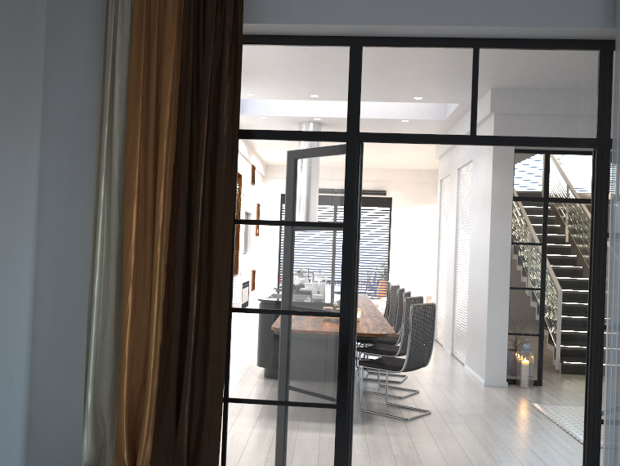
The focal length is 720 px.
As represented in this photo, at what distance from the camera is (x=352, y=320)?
4151 millimetres

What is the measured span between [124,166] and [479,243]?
19.1 ft

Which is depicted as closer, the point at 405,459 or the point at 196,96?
the point at 196,96

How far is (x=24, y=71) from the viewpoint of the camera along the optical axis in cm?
378

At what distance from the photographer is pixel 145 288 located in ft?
12.8

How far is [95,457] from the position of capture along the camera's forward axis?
3892 mm

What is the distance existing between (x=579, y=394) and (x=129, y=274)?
5.90m

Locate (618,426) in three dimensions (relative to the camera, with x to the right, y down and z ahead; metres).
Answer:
(1.59, 1.00, 3.84)

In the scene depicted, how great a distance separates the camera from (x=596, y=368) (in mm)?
4113

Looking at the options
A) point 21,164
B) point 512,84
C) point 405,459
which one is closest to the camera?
point 21,164

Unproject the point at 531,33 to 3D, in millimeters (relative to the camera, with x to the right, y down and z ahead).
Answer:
(1218, -1097, 4074)

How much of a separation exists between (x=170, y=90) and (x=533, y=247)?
572cm

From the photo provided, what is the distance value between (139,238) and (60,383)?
3.08 ft

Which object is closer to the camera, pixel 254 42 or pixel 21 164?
pixel 21 164

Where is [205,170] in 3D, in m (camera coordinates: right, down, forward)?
(-0.57, -0.34, 3.89)

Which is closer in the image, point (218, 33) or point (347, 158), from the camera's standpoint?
point (218, 33)

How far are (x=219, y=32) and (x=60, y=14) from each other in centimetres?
94

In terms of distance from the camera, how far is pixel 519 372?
8265 mm

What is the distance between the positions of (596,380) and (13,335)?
319cm

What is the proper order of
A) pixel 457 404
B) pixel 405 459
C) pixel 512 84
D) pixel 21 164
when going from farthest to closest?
pixel 457 404, pixel 405 459, pixel 512 84, pixel 21 164

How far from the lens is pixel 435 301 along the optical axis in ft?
40.4

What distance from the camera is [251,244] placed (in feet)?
13.8

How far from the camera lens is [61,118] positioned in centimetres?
402
